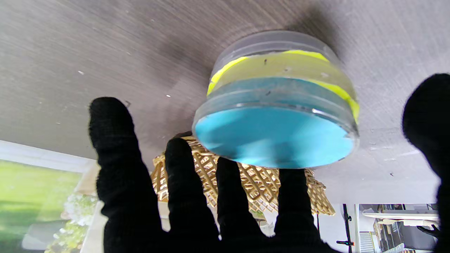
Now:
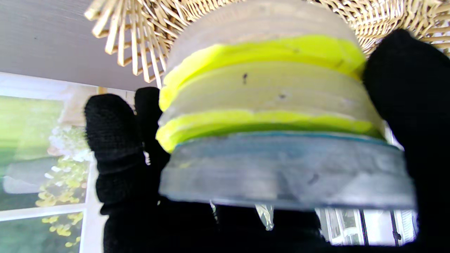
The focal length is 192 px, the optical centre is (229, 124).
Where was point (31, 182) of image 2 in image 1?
[42, 241]
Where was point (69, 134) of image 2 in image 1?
[79, 201]
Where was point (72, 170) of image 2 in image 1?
[74, 233]
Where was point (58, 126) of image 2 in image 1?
[73, 194]
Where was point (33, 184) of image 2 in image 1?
[43, 242]
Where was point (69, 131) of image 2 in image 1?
[80, 199]
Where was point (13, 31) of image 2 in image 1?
[76, 145]
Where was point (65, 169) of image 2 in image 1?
[69, 231]
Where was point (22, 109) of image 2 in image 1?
[51, 178]
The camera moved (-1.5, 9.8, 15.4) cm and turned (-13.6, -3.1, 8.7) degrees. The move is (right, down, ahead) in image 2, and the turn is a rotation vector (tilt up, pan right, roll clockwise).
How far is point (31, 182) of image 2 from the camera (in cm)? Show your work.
Match in image 1: (42, 241)
Lens distortion: small
Corrected for the turn = (42, 241) rotated by (13.6, 3.1, -8.7) degrees = (94, 203)
Shift in x = 94 − 31 = 63 px
Pixels from centre = 94 − 229 = -135 px
Depth = (focal length × move right − pixels from centre × move ahead) / shift = (192 × (-1.5) − (-135) × 15.4) / 63 = (-288 − (-2079)) / 63 = 1791 / 63 = 28.4 cm
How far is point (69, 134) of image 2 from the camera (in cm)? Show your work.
Match in image 1: (79, 201)
Lens distortion: small
Corrected for the turn = (79, 201) rotated by (13.6, 3.1, -8.7) degrees = (113, 168)
Shift in x = 113 − 69 = 44 px
Pixels from centre = 113 − 229 = -116 px
Depth = (focal length × move right − pixels from centre × move ahead) / shift = (192 × (-1.5) − (-116) × 15.4) / 44 = (-288 − (-1786.4)) / 44 = 1498.4 / 44 = 34.1 cm
